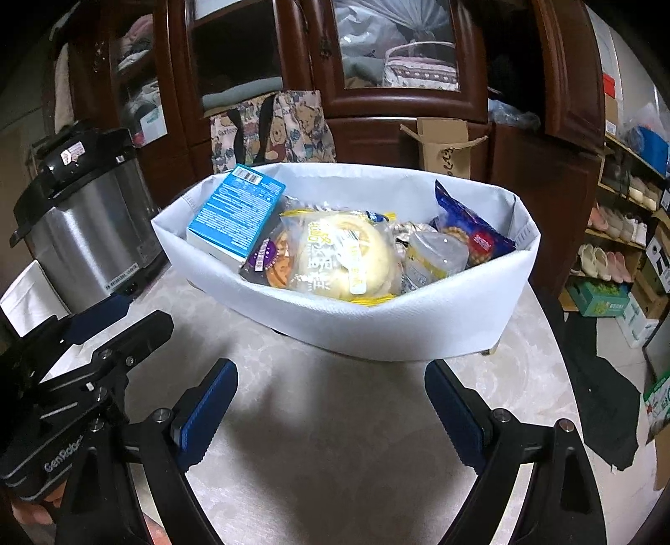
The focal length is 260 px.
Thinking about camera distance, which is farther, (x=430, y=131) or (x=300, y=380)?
(x=430, y=131)

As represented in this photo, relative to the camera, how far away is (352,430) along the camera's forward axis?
0.480 ft

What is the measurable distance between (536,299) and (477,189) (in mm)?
129

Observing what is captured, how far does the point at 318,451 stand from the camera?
138mm

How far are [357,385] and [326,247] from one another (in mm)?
96

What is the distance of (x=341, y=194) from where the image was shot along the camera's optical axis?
0.818ft

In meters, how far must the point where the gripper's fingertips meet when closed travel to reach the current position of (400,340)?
0.039

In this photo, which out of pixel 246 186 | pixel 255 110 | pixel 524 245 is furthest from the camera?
pixel 255 110

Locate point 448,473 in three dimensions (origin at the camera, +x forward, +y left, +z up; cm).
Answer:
(11.3, -6.9, -10.8)

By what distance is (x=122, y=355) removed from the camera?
0.292 feet

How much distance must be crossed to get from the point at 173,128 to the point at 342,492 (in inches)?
34.32

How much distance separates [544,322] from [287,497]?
256 mm

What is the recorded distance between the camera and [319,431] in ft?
0.485

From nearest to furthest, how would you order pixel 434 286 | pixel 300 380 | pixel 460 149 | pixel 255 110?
pixel 434 286
pixel 300 380
pixel 460 149
pixel 255 110

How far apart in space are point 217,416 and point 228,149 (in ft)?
1.777

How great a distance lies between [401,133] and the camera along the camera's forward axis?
478 mm

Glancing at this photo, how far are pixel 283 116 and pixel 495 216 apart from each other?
397 mm

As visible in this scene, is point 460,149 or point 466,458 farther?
point 460,149

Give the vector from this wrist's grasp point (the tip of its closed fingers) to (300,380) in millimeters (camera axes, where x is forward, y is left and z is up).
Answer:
(50, 24, -28)

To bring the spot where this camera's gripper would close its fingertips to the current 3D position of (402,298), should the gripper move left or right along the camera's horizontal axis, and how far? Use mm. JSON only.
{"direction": "right", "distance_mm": 31}

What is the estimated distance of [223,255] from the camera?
19.5 cm

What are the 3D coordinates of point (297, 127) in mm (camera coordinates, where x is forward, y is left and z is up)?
(387, 61, 292)

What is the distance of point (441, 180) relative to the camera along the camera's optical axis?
201 mm

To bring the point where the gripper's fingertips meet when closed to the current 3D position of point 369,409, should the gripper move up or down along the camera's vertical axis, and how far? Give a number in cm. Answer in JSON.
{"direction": "down", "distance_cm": 4.1}

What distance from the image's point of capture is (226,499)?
11.1 centimetres

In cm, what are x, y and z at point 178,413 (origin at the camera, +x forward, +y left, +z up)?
(6.8, 5.1, -4.0)

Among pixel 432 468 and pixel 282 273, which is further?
pixel 282 273
